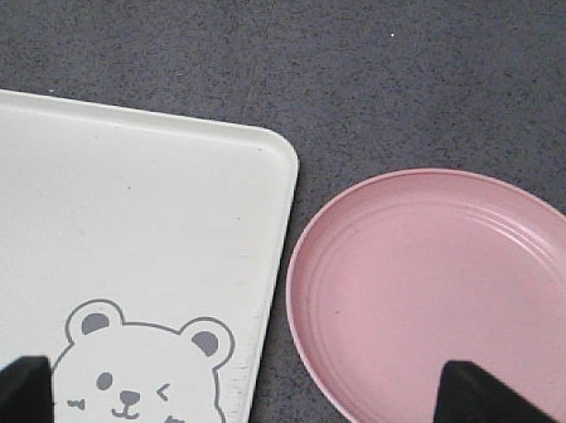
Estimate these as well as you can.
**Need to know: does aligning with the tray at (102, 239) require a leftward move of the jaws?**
yes

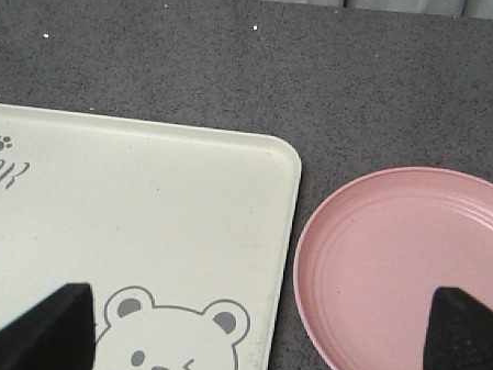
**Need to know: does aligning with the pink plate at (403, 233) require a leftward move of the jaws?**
no

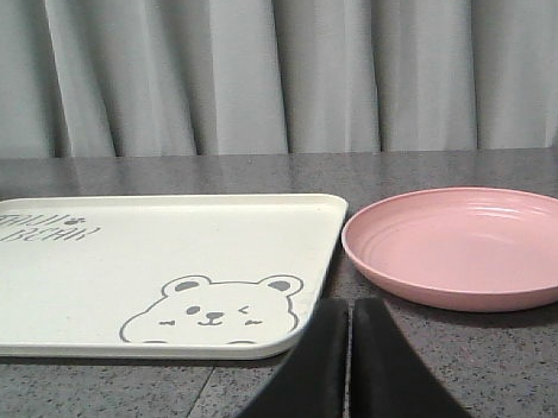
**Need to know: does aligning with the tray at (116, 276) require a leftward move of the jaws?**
yes

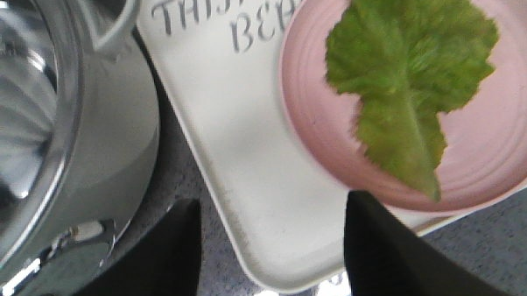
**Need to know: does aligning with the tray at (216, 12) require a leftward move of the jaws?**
yes

